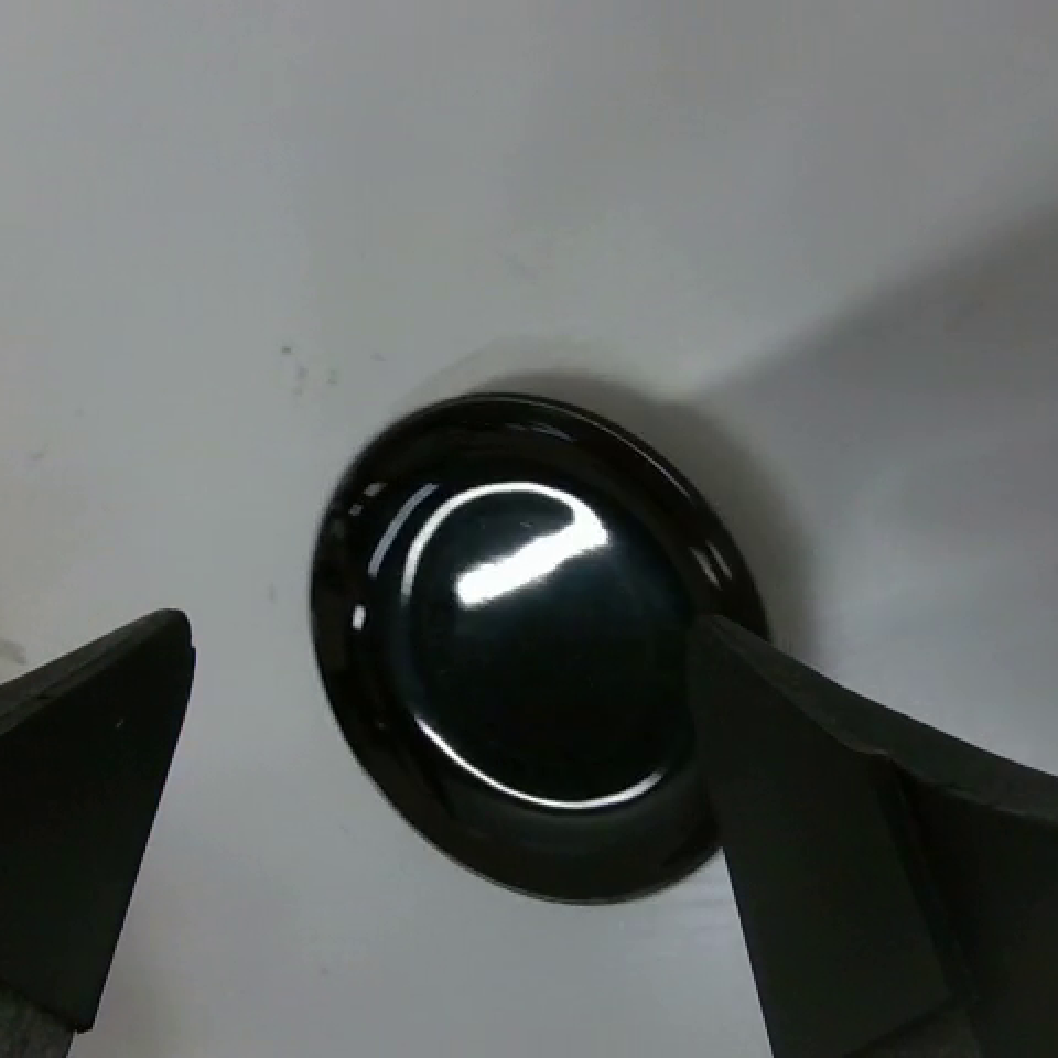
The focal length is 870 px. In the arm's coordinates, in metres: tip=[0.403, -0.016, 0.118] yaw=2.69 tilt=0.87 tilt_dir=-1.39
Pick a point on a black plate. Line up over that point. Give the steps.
Black plate: pixel (516, 567)
Where the gripper would land: (643, 541)
Offset right in the picture: about -0.041 m
Offset up in the picture: about -0.014 m
Picture right, in the arm's axes = (cos(yaw), sin(yaw)) = (cos(2.69), sin(2.69)) = (-0.900, 0.436)
Picture up, in the arm's axes = (-sin(yaw), cos(yaw)) = (-0.436, -0.900)
Move = offset right * picture right + offset up * picture up = -0.041 * (-0.900, 0.436) + (-0.014) * (-0.436, -0.900) = (0.043, -0.005) m
Goal = tip + move = (0.403, -0.016) + (0.043, -0.005) = (0.446, -0.021) m
Distance to move = sqrt(0.043^2 + (-0.005)^2) = 0.043 m
Already lined up (within 0.02 m)? 0.043 >= 0.02, so no
